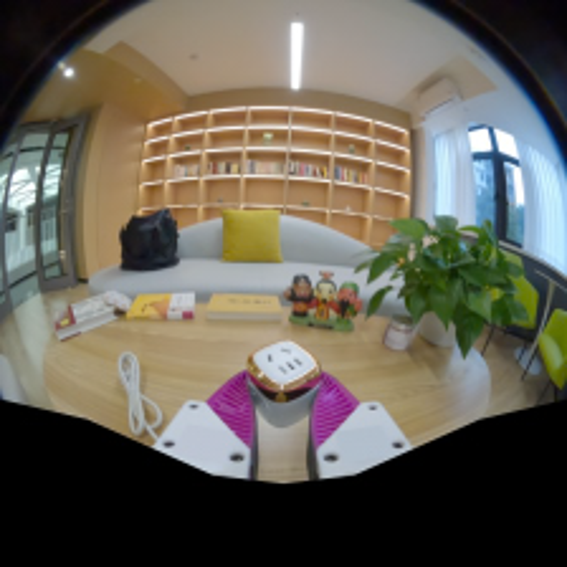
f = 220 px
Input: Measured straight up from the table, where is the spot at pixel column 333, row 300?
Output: Around 7.2 cm
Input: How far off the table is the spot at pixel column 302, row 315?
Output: Around 1.9 cm
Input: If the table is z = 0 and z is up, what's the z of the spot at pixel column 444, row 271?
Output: Around 21.0 cm
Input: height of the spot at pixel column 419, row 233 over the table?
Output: Around 27.6 cm
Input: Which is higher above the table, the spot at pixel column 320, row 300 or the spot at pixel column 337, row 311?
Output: The spot at pixel column 320, row 300
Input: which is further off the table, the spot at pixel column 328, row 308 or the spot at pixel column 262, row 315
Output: The spot at pixel column 328, row 308
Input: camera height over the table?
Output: Around 28.0 cm
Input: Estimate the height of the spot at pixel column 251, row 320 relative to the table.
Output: Around 0.0 cm
